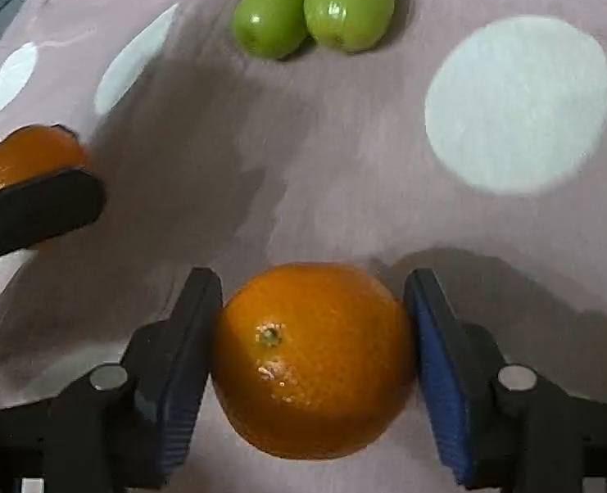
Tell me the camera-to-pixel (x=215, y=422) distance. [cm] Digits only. 16.5
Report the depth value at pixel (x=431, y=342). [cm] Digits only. 9.8
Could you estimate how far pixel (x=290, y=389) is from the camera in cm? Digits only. 9.3
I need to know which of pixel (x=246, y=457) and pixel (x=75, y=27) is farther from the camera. pixel (x=75, y=27)
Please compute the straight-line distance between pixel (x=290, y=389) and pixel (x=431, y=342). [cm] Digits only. 2.9
